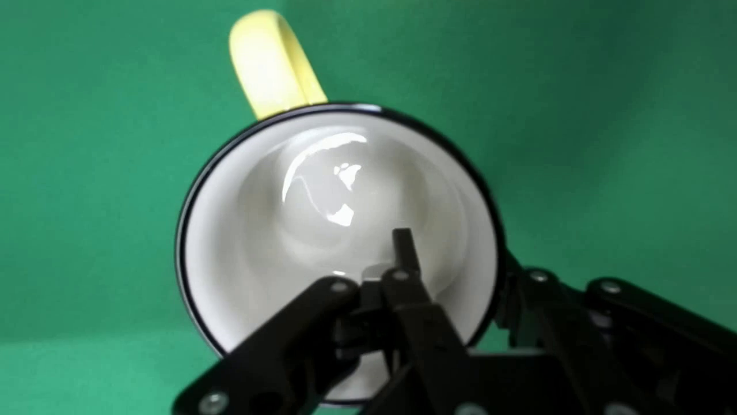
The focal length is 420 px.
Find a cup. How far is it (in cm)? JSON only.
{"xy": [338, 172], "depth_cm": 19.1}
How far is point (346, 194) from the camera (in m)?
0.195
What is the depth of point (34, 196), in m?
0.208
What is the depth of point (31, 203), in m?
0.209
